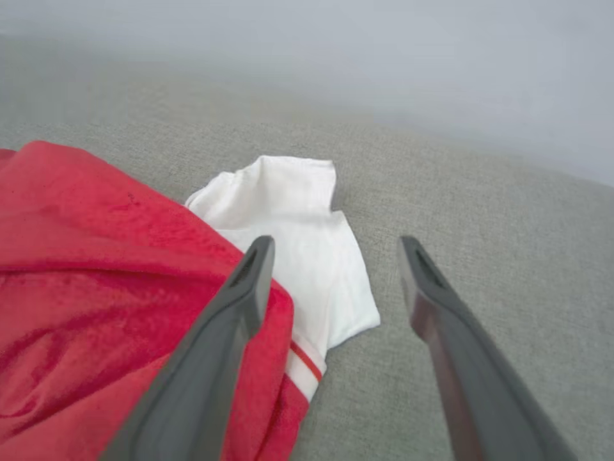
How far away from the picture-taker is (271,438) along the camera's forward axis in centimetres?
13.8

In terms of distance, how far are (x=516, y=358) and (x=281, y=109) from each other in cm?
27.5

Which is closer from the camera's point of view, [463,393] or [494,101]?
[463,393]

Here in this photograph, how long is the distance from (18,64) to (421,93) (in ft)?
1.534

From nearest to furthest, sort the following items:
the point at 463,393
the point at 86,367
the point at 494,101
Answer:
1. the point at 463,393
2. the point at 86,367
3. the point at 494,101

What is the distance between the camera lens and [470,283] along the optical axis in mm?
197

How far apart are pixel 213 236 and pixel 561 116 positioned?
0.449 m

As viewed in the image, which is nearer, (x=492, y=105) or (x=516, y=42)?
(x=516, y=42)

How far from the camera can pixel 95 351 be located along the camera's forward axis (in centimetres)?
14.0

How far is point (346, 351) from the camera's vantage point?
17.2 cm

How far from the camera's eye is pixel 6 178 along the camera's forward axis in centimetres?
18.2

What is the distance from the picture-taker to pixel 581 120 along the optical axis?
14.07 inches

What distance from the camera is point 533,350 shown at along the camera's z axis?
0.175 m

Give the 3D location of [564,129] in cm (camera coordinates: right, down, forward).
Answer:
(33.9, -13.4, 37.5)

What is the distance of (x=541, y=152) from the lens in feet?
1.349

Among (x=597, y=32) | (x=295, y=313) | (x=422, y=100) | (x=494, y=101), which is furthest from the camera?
(x=422, y=100)

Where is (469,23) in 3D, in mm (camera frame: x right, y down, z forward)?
(182, -234, 327)

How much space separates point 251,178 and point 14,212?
0.124 m

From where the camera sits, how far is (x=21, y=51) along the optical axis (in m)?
0.349

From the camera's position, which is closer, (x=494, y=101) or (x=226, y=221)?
(x=226, y=221)

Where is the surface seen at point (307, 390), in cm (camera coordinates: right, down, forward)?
(0.1, 7.8, 15.3)

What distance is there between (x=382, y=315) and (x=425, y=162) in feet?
0.495

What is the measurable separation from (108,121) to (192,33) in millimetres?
281
